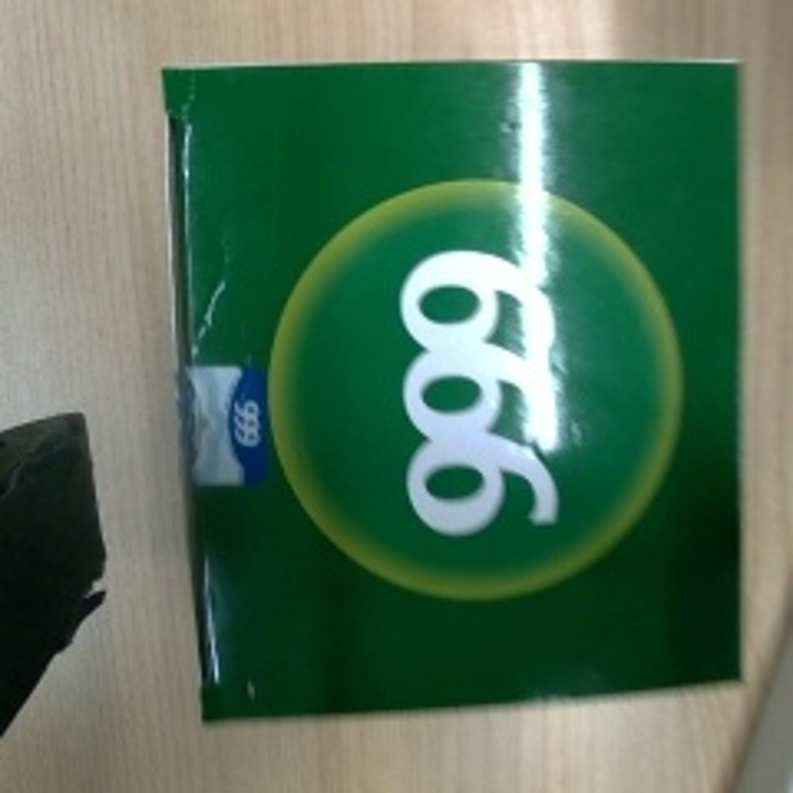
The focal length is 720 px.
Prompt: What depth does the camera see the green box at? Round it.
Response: 9 centimeters

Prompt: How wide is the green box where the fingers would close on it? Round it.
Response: 7 centimeters

